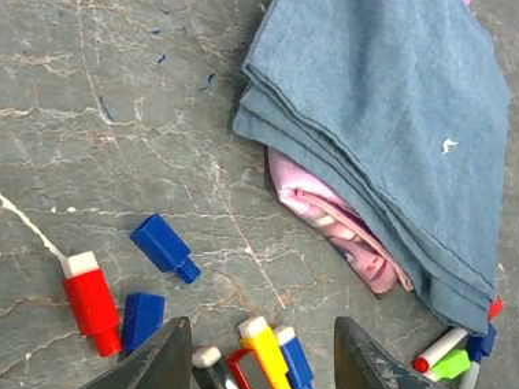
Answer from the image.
**gripper pushed 0.2m where it points... still short of the blue cap seen at (154, 237)? (yes/no)**
No

**To get my fingers lined up with the red cap seen at (248, 371), which way and how far do I move sideways?**
0.007m to the left

**Identify whether the blue cap seen at (154, 237) is left or right of the gripper in the image.**
Left

**Looking down the gripper's axis, how far ahead of the tips is the red cap seen at (248, 371)?**
About 0.035m

